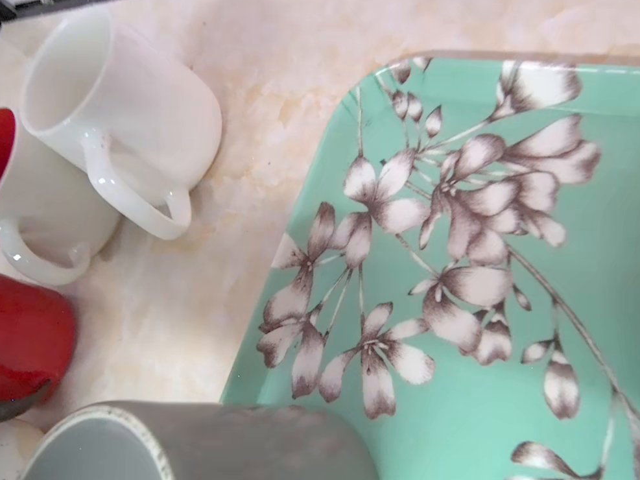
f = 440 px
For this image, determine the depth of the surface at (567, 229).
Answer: 18.8 centimetres
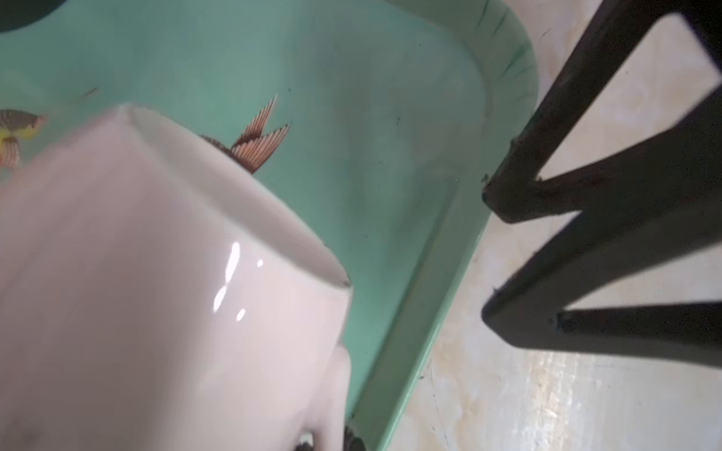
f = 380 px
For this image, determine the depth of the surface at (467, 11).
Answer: 18.8 centimetres
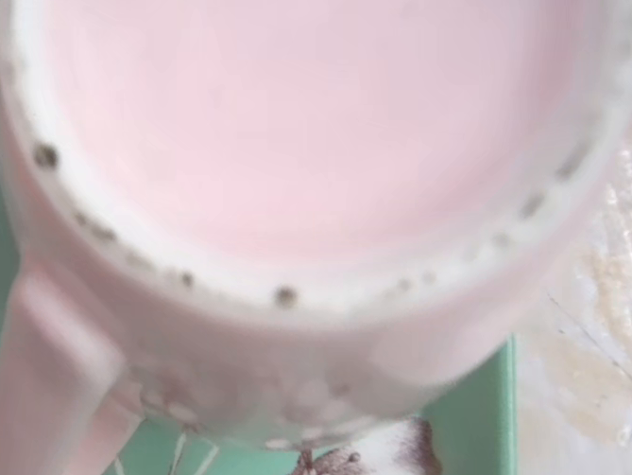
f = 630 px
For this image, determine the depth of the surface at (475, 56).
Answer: 6.4 centimetres
